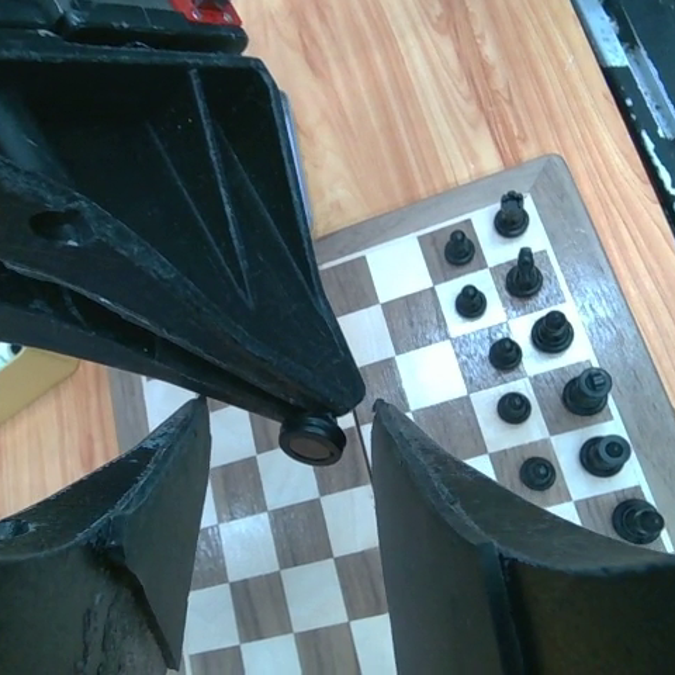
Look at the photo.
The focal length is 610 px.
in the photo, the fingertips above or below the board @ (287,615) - Above.
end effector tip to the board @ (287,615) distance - 19.9 centimeters.
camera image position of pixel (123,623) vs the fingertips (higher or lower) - Lower.
